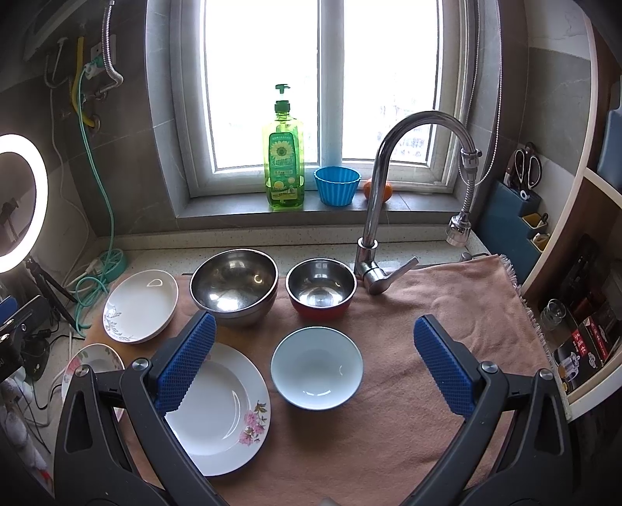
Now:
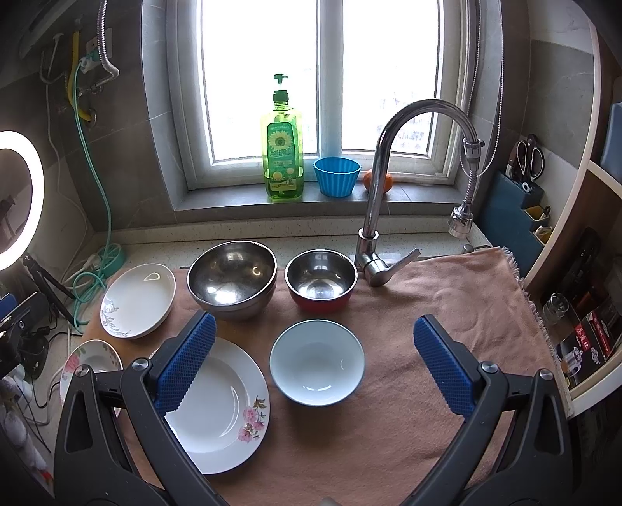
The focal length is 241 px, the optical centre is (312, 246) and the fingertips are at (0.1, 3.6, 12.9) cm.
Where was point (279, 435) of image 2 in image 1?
[279, 439]
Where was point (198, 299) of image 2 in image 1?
[201, 305]
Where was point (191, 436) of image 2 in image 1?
[193, 440]
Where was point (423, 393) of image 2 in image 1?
[420, 398]
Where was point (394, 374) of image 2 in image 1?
[392, 380]
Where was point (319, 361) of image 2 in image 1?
[318, 367]
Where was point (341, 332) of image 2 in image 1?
[341, 339]
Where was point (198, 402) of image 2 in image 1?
[199, 406]
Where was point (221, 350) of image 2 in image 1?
[223, 356]
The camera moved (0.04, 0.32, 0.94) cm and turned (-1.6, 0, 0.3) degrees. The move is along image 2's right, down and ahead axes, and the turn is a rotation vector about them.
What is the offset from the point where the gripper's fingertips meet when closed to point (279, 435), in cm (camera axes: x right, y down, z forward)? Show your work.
In image 1: (279, 439)
Lens distortion: too large to triangulate
Depth ≈ 22.8 cm
Right of the camera ≈ -4.2 cm
Down from the camera ≈ 23.3 cm
From the fingertips = (right, down, depth) − fingertips = (-4.2, 23.3, 22.8) − (0.1, 3.6, 12.9) = (-4.3, 19.7, 9.9) cm
Would closing now pinch that exact spot? no
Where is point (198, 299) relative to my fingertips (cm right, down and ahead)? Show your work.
In image 1: (201, 305)
Lens distortion: too large to triangulate
Depth ≈ 30.0 cm
Right of the camera ≈ -15.7 cm
Down from the camera ≈ 7.2 cm
From the fingertips = (right, down, depth) − fingertips = (-15.7, 7.2, 30.0) − (0.1, 3.6, 12.9) = (-15.8, 3.6, 17.1) cm
Would closing now pinch that exact spot? no
